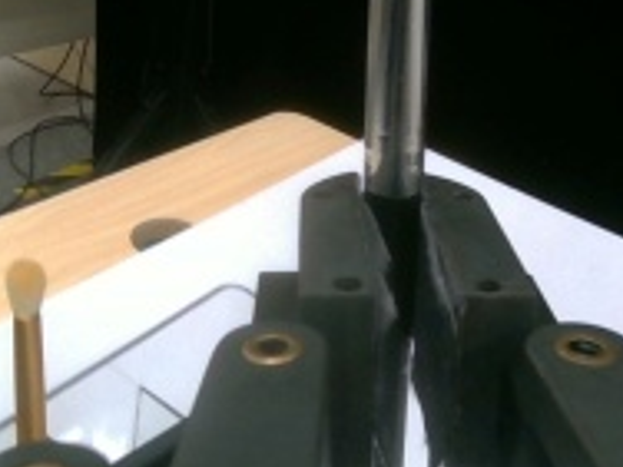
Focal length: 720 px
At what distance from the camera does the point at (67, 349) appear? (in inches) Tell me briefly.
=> About 13.8 inches.
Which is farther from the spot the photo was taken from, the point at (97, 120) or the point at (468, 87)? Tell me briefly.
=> Looks like the point at (97, 120).
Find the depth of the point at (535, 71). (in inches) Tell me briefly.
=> The point at (535, 71) sits about 42.9 inches away.
